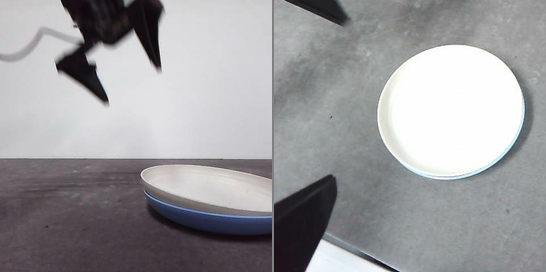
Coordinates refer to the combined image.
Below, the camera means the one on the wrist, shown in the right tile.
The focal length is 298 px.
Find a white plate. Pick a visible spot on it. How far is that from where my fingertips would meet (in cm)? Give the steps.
Where the fingertips would meet: pixel (448, 183), depth: about 12.3 cm
White plate: pixel (452, 110), depth: about 44.0 cm
Forward = object depth - fingertip depth = 44.0 - 12.3 = 31.7 cm
Right of the fingertips: about 0.8 cm
Down from the fingertips: about -3.1 cm
Straight-line distance = sqrt(forward^2 + right^2 + down^2) = sqrt(31.7^2 + 0.8^2 + (-3.1)^2) = 31.9 cm
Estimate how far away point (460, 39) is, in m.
0.51
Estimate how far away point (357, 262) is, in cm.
37.0
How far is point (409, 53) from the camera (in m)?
0.52
